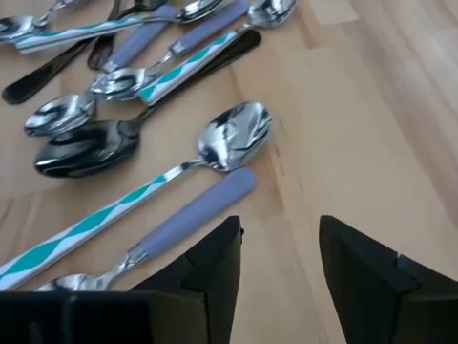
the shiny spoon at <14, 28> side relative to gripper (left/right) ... left
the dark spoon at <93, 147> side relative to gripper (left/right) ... left
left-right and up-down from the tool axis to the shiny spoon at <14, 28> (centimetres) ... 21 to the left, 8 up
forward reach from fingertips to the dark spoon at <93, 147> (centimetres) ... 10
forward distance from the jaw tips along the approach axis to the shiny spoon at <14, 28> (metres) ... 0.18
